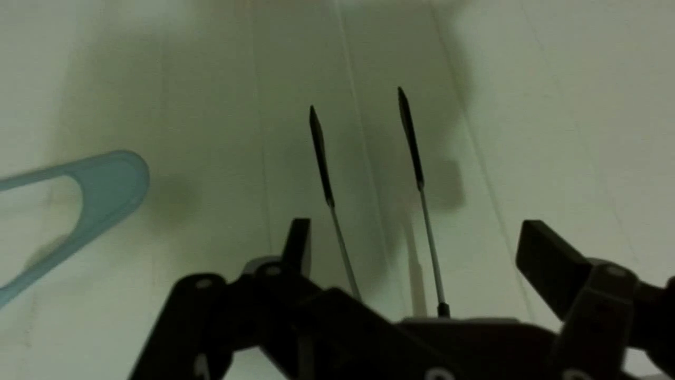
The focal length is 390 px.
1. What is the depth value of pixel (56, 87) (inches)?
13.1 inches.
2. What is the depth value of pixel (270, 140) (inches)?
12.1 inches.
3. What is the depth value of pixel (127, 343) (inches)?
9.9 inches.
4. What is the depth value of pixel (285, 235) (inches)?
10.9 inches.
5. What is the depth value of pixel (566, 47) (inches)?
13.5 inches.
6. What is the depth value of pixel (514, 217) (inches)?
11.0 inches.
